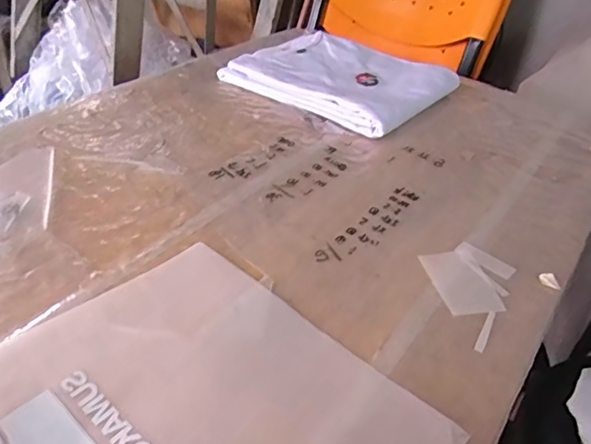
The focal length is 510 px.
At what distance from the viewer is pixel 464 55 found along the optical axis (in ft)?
3.894

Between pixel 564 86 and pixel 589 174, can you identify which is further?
pixel 564 86

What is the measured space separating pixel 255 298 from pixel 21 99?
112.7 cm

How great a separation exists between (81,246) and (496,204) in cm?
39.3

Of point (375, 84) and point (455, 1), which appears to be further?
point (455, 1)

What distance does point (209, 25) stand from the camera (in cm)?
135.3

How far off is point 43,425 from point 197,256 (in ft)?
0.537

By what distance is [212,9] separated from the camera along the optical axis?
132.4 centimetres

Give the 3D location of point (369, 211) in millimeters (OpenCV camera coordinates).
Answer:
(71, -10, 487)

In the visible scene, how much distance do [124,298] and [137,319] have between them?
2.2 centimetres

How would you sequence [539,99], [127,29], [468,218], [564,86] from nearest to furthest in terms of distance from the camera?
[468,218]
[539,99]
[564,86]
[127,29]

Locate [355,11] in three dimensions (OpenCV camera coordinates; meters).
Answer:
(0.158, -0.550, 1.332)

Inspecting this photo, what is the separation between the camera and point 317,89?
2.073ft

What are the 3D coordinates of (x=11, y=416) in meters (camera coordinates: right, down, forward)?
(-0.166, 0.114, 0.299)

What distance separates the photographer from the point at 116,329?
351mm

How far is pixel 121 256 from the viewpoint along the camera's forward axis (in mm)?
412

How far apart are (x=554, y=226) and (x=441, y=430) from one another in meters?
0.264

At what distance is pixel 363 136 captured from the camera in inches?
23.41

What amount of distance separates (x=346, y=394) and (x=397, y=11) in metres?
1.174

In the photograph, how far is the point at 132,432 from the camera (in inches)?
11.69

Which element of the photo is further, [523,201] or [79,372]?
[523,201]

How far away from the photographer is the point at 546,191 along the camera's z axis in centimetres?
53.2

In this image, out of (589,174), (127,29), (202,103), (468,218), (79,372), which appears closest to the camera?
(79,372)
